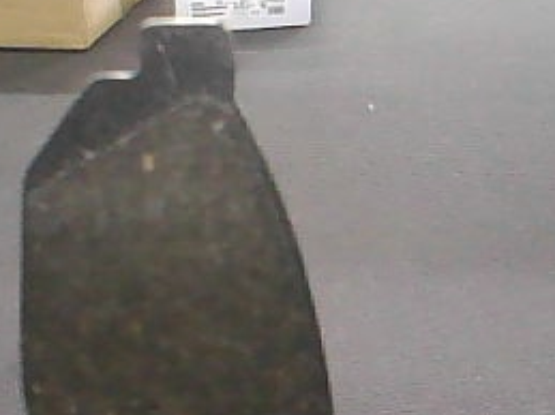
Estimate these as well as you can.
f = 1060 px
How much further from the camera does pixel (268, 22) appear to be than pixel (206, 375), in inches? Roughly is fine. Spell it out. Thirty-eight inches.
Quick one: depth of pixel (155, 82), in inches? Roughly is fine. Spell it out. Five inches.
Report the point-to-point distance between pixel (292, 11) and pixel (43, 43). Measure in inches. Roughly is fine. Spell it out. Ten inches.
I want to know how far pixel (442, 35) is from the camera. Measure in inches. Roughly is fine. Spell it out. Forty-two inches.
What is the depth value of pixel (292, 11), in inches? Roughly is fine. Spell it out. Forty-three inches.
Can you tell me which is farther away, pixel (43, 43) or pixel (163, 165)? Pixel (43, 43).
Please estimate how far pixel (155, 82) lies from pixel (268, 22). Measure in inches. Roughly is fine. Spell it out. Thirty-nine inches.
